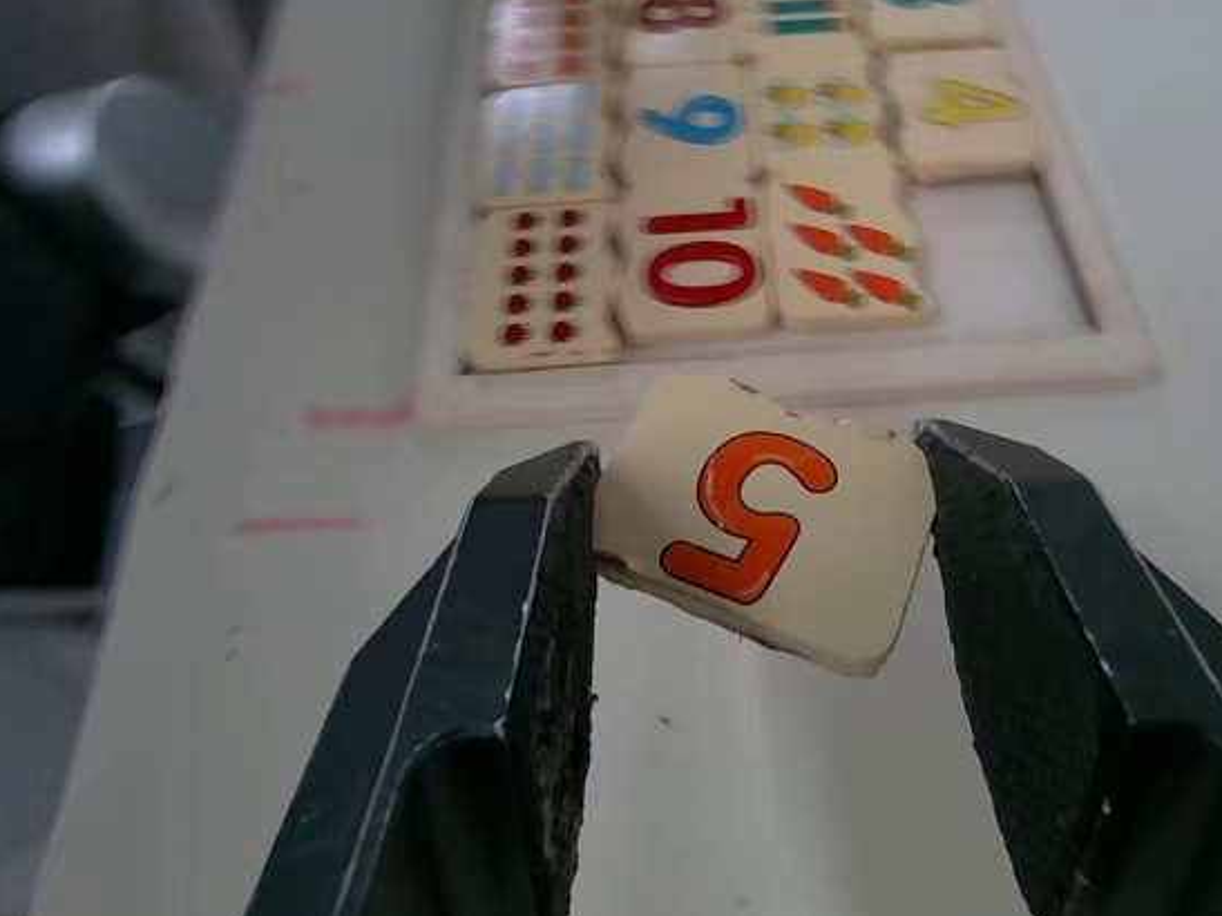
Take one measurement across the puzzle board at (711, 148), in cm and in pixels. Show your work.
Real span ≈ 13.0 cm
Opposite edges: (447, 148), (1073, 148)
Span in pixels = 1073 - 447 = 626 px
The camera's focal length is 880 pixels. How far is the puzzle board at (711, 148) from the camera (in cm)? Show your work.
Distance = focal length · real span / span in pixels = 880 · 13.0 / 626 = 18.3 cm
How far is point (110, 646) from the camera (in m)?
0.14
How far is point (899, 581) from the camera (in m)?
0.09
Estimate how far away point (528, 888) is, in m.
0.06
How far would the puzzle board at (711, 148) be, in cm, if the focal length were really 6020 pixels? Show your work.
Distance = focal length · real span / span in pixels = 6020 · 13.0 / 626 = 125.0 cm
